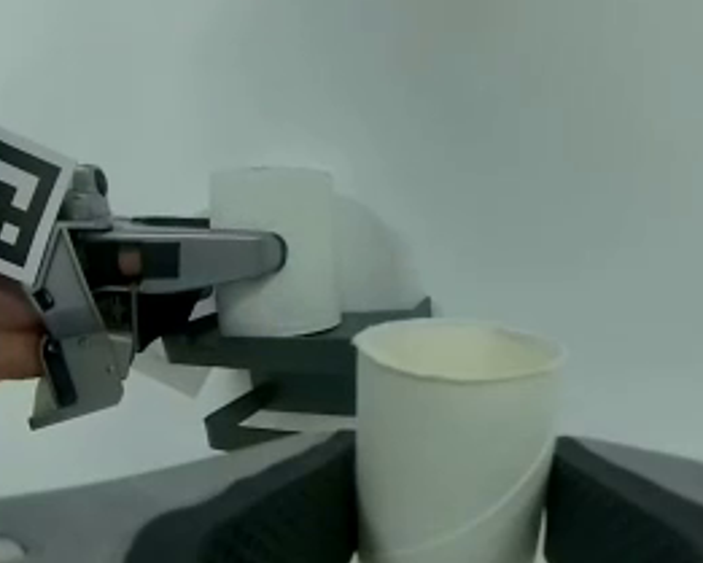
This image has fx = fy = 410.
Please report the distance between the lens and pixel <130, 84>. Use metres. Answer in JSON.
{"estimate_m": 0.383}
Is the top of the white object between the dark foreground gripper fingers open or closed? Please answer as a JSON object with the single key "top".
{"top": "open"}
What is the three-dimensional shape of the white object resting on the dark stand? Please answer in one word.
Cylinder
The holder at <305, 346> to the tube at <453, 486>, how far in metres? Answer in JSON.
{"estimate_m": 0.151}
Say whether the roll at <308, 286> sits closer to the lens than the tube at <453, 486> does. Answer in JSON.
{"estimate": false}
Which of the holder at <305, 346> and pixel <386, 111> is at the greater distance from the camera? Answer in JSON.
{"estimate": "pixel <386, 111>"}
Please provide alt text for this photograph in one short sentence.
Dark gripper fingers hold a white object in the foreground while a second gripper reaches another white object on a dark stand.
